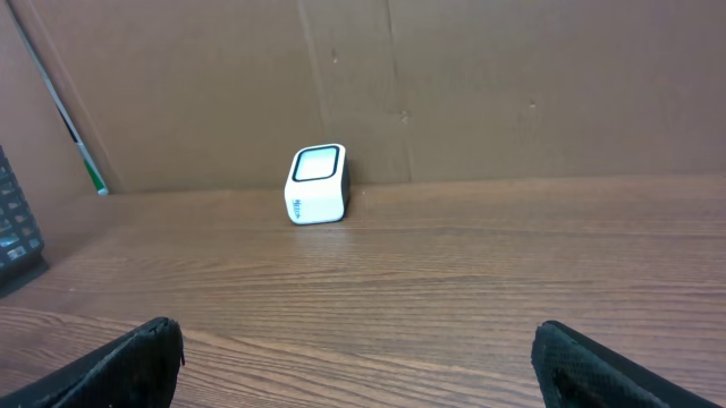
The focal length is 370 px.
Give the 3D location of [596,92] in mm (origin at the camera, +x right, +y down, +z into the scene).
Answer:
(327, -153, 504)

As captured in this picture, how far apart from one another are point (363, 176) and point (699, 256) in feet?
1.55

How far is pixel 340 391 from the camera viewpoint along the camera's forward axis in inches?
11.60

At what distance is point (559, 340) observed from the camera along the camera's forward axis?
3.27 inches

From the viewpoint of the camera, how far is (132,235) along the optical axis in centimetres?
66.6

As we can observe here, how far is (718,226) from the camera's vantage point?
1.299ft

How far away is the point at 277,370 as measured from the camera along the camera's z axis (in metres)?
0.33

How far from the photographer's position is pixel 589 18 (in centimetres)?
47.0

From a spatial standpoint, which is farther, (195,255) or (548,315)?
(195,255)

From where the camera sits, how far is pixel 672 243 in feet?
1.25

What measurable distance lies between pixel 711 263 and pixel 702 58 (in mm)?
274

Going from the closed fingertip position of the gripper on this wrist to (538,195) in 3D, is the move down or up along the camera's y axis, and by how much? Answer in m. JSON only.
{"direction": "up", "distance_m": 0.045}

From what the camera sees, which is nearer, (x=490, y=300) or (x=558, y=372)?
(x=558, y=372)

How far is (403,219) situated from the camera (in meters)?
0.54

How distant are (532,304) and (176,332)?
1.085 feet

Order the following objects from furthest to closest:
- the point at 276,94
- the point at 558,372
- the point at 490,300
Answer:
1. the point at 276,94
2. the point at 490,300
3. the point at 558,372

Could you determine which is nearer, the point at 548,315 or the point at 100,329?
the point at 548,315

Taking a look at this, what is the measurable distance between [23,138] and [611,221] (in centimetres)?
116.5

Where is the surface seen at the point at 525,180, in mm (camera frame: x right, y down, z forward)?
(261, -35, 578)

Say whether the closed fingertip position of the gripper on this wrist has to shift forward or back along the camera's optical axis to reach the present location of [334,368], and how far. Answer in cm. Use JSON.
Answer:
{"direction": "forward", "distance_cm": 22.2}

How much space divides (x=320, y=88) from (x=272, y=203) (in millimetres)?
223

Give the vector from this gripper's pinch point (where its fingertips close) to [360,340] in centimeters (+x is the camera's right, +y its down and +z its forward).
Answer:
(0.1, 9.3, 24.6)

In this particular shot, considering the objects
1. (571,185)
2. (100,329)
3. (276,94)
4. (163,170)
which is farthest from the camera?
(163,170)

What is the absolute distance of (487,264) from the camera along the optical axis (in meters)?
0.41

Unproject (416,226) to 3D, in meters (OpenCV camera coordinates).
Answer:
(0.079, 0.033, 0.512)

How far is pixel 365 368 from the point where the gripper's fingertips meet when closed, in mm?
241

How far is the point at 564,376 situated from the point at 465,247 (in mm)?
371
